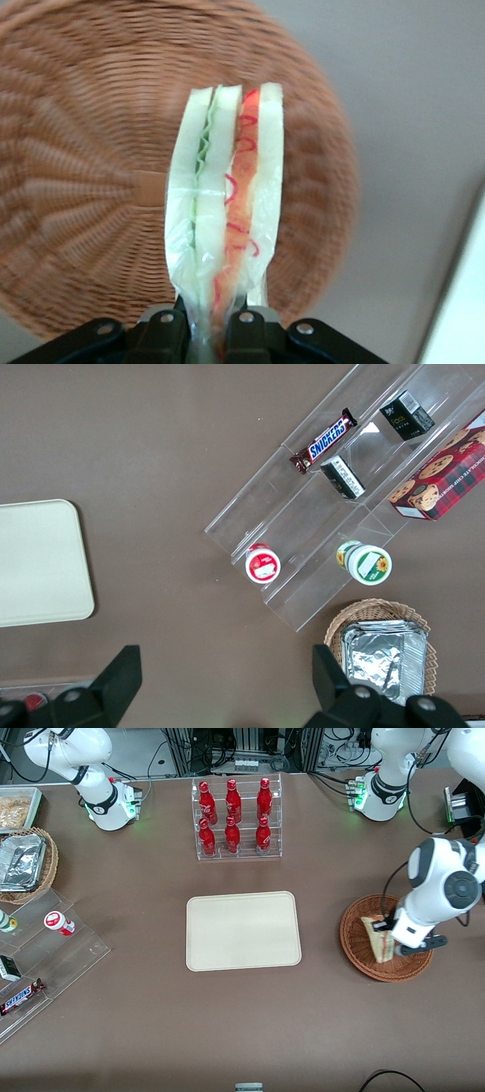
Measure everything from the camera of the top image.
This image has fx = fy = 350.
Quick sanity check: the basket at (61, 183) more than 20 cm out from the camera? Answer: yes
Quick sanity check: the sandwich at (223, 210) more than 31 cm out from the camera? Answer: no
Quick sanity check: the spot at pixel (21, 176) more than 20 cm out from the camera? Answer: yes
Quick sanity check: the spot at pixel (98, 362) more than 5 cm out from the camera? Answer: yes
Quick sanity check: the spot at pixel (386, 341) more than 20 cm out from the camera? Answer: yes
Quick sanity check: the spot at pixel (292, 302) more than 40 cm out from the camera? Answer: no
